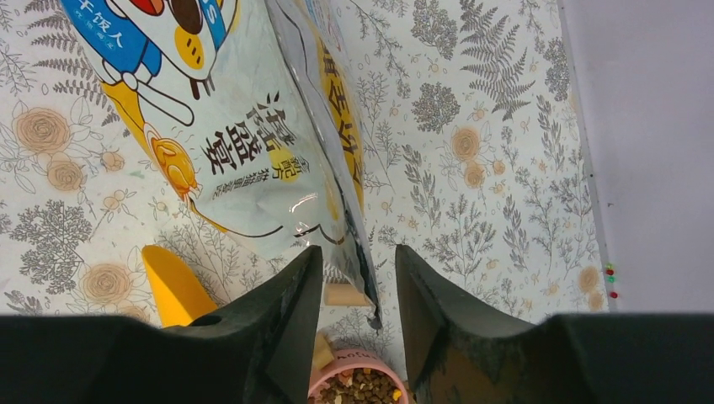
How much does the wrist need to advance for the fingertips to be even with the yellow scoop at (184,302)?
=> about 5.6 centimetres
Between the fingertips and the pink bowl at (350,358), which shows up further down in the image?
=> the pink bowl at (350,358)
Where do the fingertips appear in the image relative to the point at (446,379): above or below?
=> above
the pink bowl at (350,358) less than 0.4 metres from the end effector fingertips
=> yes
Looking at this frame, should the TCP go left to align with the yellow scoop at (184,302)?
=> yes
